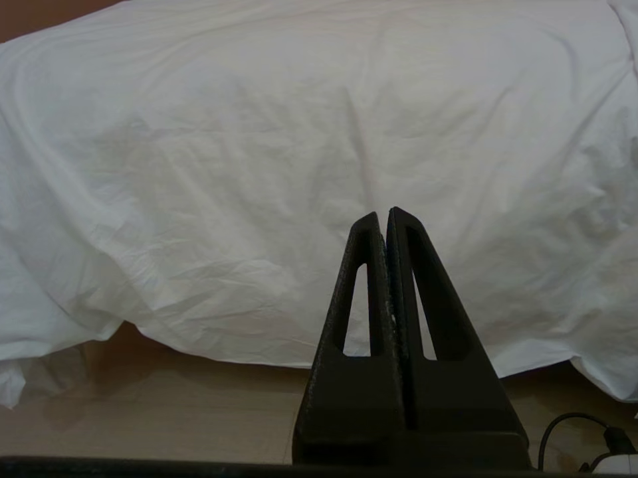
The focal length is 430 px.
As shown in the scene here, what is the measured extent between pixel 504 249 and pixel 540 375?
431mm

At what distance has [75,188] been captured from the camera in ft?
1.856

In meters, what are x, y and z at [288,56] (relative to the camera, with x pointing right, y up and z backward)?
(-0.036, 0.224, -0.539)

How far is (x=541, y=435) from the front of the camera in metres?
0.693

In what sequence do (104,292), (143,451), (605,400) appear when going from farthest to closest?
(143,451) > (605,400) > (104,292)

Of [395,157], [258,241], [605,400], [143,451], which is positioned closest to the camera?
[395,157]

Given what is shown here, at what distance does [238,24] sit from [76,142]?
0.952ft

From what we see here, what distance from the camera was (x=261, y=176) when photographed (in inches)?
20.91

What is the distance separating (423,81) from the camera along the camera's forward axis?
0.493 m

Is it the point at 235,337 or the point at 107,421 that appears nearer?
the point at 235,337

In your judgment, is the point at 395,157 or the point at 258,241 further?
the point at 258,241

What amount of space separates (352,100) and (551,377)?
0.629 meters

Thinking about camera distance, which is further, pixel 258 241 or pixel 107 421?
pixel 107 421

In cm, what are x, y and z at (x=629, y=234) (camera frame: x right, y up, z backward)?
(35.6, 0.5, -47.3)

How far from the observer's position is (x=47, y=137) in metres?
0.574

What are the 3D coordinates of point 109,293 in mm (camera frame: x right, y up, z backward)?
(-281, -74, -600)

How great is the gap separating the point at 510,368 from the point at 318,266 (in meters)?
0.306

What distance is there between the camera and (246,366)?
2.951ft

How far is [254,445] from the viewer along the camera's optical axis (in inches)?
30.18

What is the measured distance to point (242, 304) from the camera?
1.853 ft

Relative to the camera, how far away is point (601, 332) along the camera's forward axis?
0.522 metres

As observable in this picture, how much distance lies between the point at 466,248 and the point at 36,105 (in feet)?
1.874

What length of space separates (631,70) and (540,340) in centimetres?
34.5
